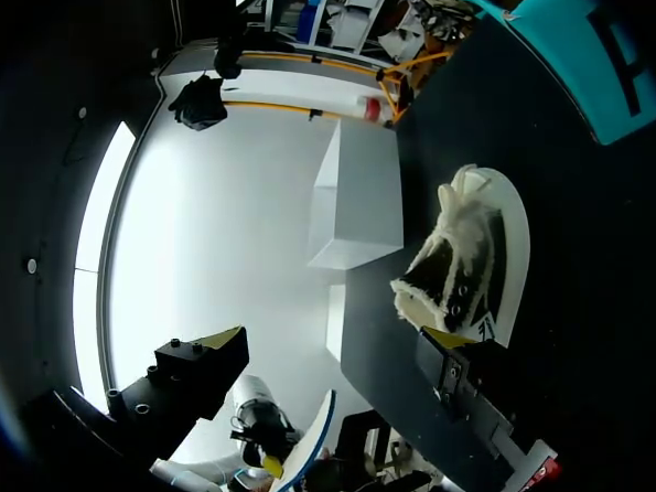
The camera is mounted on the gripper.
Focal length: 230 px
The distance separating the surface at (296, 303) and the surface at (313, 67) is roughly 7ft.
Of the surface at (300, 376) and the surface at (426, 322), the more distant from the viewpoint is the surface at (300, 376).
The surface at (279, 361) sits 5ft from the camera.
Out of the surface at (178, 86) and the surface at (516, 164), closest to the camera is the surface at (516, 164).
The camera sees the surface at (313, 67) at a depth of 5ft.
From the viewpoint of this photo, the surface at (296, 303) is 5ft away.
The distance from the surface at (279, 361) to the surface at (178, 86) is 9ft.
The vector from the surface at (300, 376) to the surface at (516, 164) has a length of 6ft.
